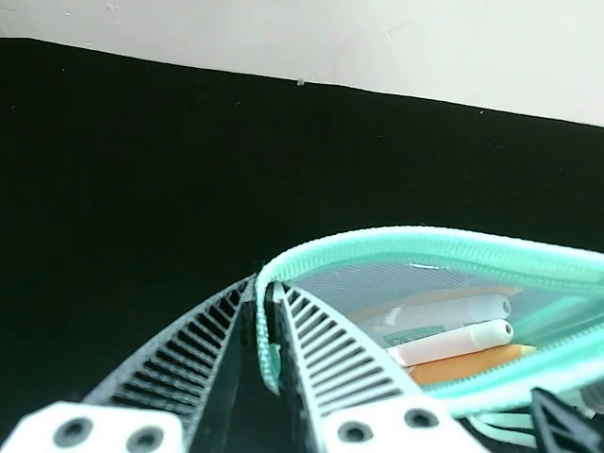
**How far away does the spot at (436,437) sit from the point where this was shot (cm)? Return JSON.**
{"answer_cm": 7.4}

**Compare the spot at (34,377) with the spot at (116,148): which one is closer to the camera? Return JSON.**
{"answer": "spot at (34,377)"}

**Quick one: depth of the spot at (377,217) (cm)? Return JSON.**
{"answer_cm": 33.1}

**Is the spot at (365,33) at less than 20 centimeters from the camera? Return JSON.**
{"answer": false}

